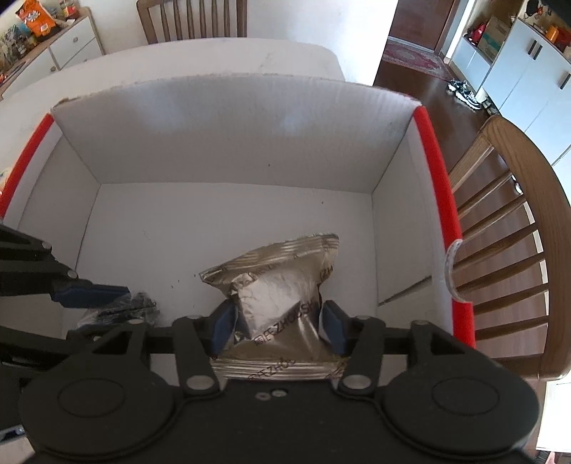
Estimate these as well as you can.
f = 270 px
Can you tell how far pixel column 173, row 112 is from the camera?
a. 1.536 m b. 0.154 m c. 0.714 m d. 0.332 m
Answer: b
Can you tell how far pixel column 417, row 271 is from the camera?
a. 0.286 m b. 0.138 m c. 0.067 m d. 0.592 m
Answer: b
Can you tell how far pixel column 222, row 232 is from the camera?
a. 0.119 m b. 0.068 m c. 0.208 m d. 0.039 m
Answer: c
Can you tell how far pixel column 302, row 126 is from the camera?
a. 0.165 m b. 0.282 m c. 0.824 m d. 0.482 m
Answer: a
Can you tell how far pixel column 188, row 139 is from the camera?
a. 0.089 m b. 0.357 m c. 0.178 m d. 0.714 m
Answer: c
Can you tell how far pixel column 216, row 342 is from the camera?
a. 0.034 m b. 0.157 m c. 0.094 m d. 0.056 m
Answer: c
